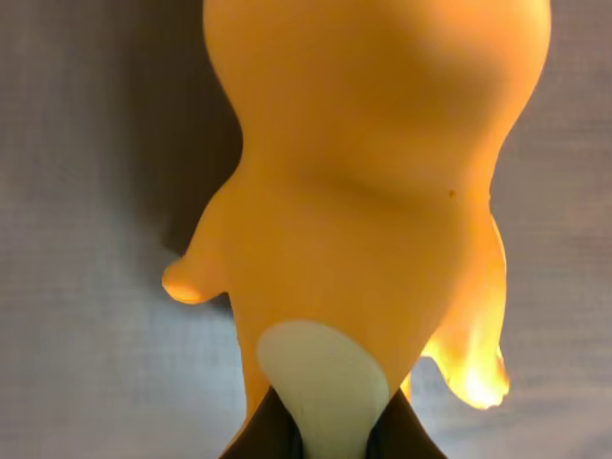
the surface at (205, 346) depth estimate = 14 cm
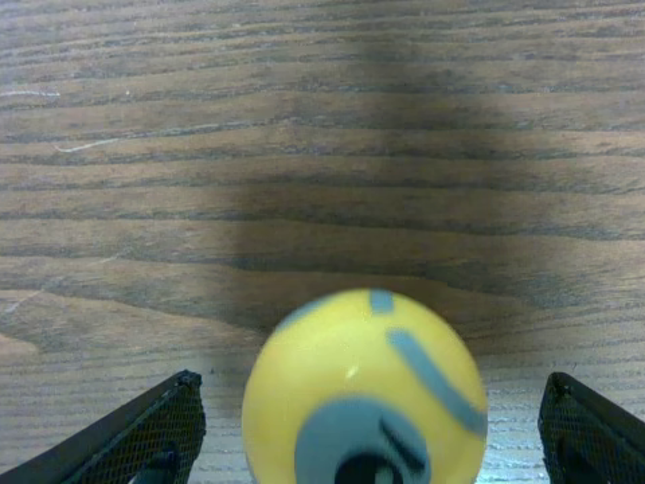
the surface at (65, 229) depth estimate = 16 cm
